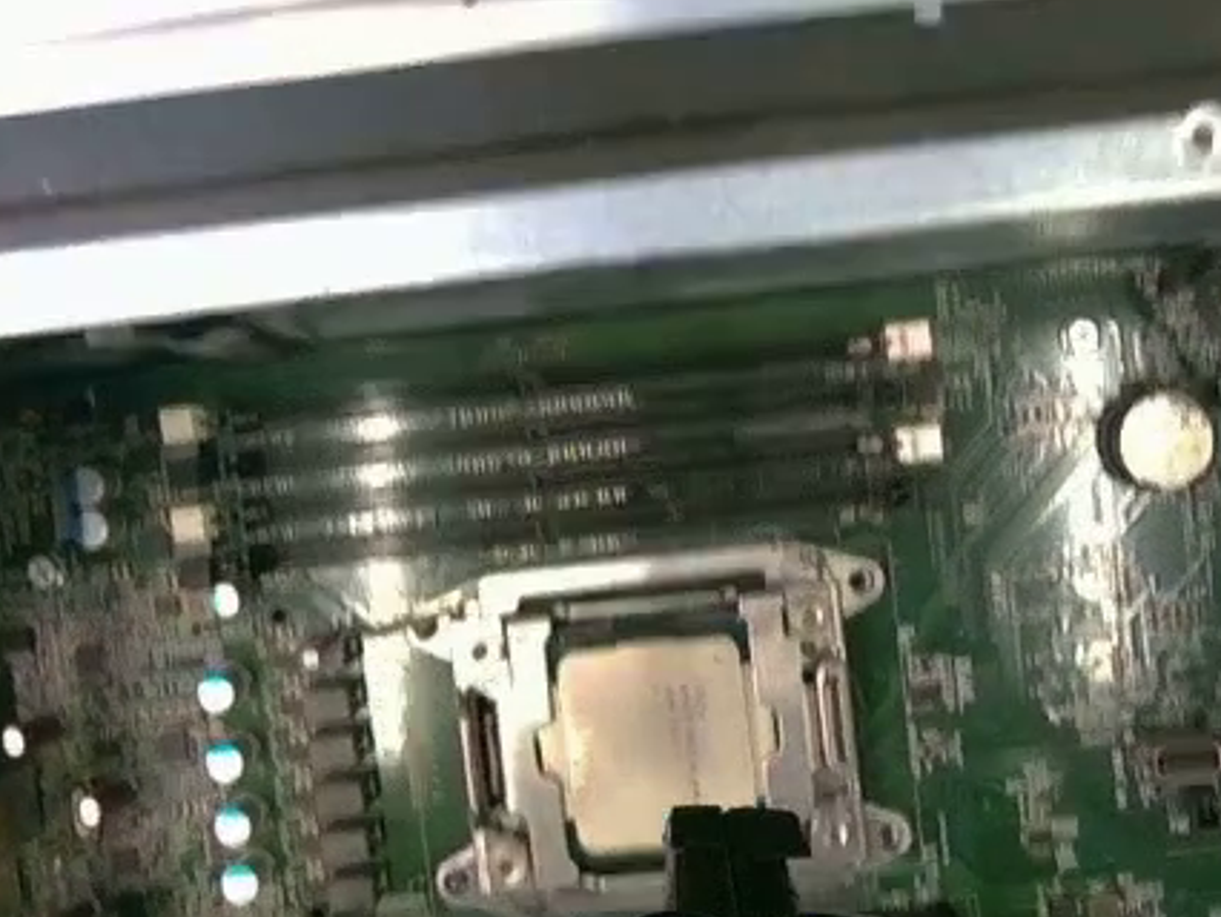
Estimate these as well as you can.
1. To grasp the coin battery located at [1150, 439], what opening width is needed?
2.4 cm
2. How far would I have to move to get from the cpu located at [657, 726] to the coin battery located at [1150, 439] in a straight line?
12.1 cm
3. Give me the range from the camera to the cpu located at [657, 726].
24.1 cm
